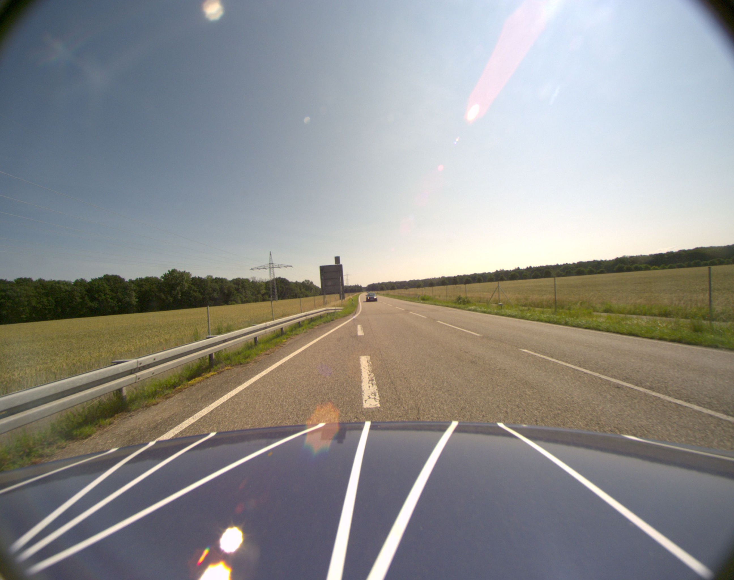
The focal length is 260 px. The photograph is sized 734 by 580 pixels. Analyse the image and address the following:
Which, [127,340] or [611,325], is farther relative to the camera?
[127,340]

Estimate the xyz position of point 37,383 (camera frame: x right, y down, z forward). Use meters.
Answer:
(-10.78, 2.94, 8.39)

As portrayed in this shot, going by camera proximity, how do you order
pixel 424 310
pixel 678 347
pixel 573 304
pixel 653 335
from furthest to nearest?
pixel 424 310 → pixel 573 304 → pixel 653 335 → pixel 678 347

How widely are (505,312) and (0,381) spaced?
2109cm

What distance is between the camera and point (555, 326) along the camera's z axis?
10.9 m

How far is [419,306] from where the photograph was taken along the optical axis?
30013 millimetres

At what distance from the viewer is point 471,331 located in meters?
11.3

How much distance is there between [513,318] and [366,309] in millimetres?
12285

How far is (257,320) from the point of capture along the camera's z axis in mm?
25347

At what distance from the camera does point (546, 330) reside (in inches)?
424

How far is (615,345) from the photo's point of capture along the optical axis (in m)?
7.73

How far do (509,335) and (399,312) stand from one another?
12.4 meters

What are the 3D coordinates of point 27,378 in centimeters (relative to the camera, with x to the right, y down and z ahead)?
(-1076, 271, 813)

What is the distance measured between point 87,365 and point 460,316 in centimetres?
1834

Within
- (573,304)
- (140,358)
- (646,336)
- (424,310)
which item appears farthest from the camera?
(424,310)

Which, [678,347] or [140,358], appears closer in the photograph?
[678,347]

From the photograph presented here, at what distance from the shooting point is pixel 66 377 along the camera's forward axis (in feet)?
30.3

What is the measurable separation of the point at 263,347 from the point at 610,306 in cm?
2002

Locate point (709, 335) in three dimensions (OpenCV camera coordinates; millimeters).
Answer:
(9674, 1216, 7316)

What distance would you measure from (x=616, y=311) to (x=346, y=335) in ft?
51.1

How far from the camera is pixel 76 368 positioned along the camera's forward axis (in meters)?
9.47

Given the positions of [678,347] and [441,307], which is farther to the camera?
[441,307]

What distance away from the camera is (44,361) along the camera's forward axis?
12.5 meters
